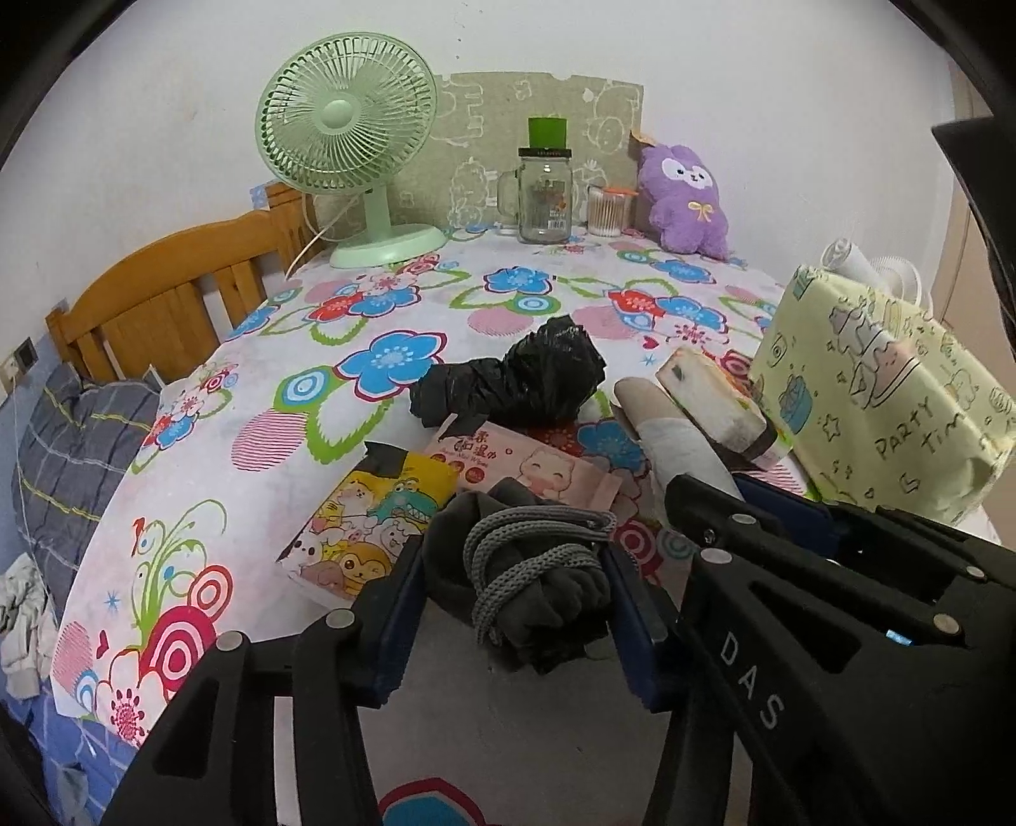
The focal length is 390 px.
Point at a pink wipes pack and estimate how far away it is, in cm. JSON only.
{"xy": [484, 451], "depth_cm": 18.5}
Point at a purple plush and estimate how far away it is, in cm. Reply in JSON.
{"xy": [689, 219], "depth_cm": 46.3}
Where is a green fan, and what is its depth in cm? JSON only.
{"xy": [326, 142], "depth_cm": 29.6}
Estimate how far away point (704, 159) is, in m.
0.504
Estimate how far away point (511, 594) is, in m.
0.093
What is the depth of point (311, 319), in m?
0.340
